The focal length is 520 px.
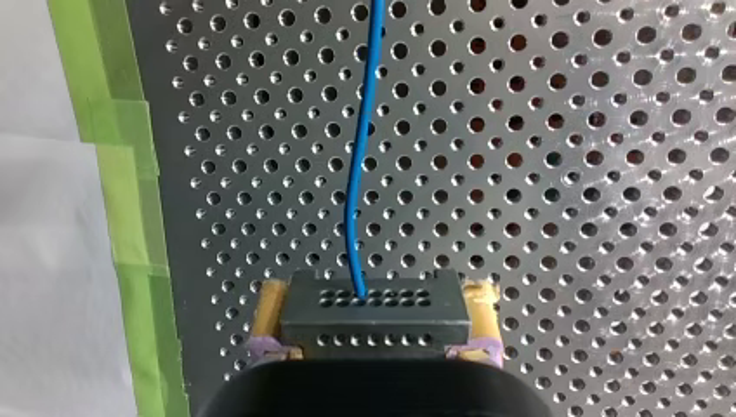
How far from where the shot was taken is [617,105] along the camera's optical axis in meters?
0.267

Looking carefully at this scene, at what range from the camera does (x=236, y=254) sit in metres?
0.335

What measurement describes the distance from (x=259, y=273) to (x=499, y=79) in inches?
7.35

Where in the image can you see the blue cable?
[360, 157]

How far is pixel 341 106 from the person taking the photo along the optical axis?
0.958 ft

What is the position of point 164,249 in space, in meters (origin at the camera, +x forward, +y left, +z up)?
(0.344, 0.135, -0.017)

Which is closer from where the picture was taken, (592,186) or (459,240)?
(592,186)

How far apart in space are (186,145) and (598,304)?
0.261 meters

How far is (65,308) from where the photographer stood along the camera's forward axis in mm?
384

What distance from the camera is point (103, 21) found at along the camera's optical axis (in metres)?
0.301

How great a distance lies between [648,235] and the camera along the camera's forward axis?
0.285 metres

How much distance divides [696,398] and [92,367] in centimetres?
41.2

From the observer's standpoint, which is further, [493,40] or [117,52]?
[117,52]

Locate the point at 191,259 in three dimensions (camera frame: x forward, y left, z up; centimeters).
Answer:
(34.3, 11.7, -2.4)

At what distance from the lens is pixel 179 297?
1.162 feet

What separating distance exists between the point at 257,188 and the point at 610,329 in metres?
0.225

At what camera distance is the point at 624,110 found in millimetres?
267

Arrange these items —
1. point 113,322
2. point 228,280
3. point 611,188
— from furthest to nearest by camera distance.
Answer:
point 113,322
point 228,280
point 611,188

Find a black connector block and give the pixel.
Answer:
(374, 313)
